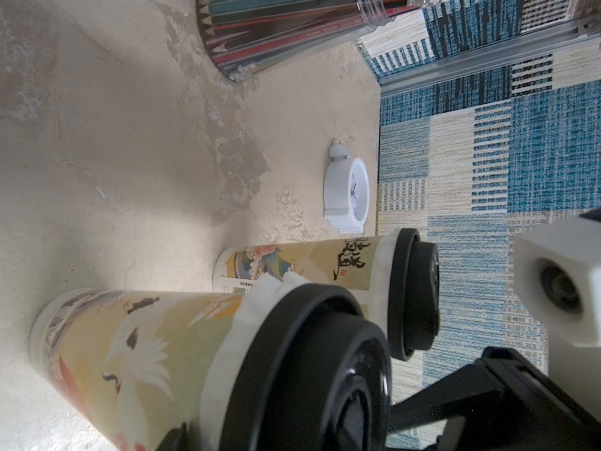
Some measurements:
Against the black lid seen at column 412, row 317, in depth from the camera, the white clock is farther.
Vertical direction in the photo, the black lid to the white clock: up.
